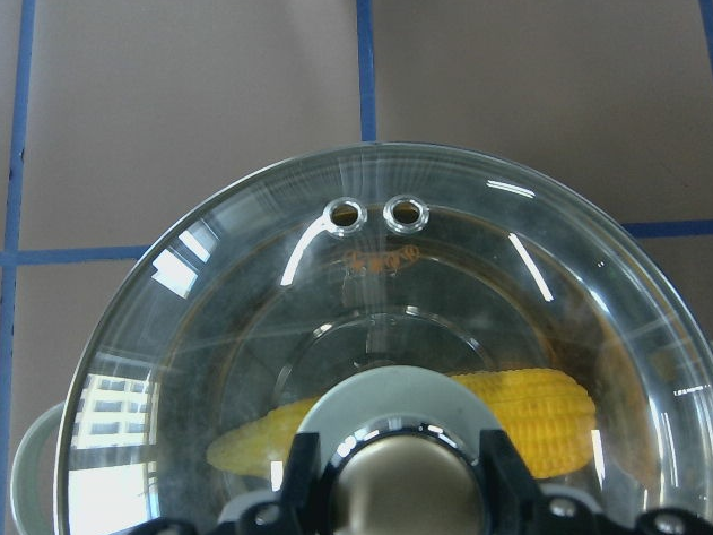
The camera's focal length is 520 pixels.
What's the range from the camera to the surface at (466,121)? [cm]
34.9
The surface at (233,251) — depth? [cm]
21.5
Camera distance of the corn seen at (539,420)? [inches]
8.5
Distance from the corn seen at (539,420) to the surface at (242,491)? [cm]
12.7
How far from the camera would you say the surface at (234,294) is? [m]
0.217
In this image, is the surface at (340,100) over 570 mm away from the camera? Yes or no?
no
